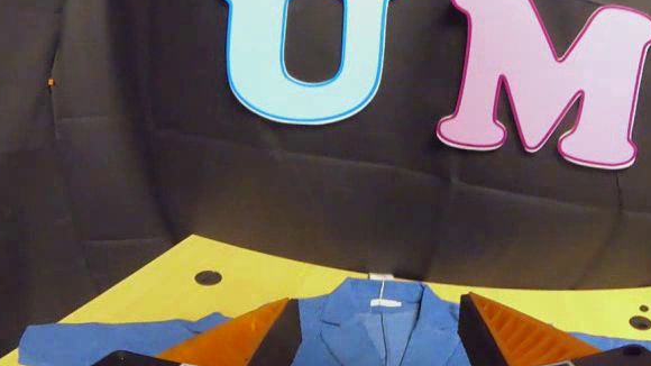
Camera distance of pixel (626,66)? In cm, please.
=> Maybe 41.9 centimetres.
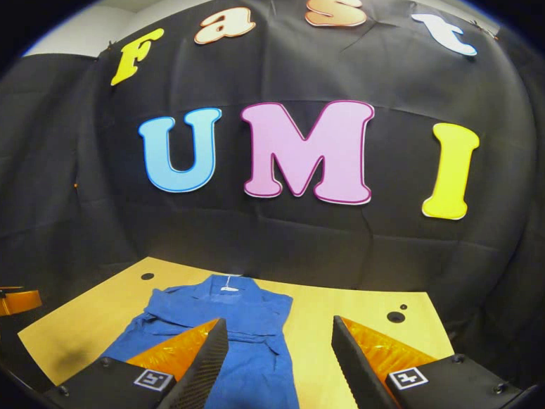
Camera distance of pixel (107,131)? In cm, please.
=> Maybe 78.4 centimetres.
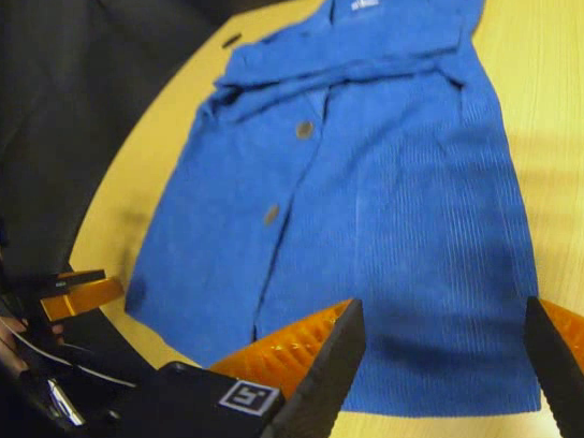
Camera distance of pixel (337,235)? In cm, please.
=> Maybe 28.1 centimetres.
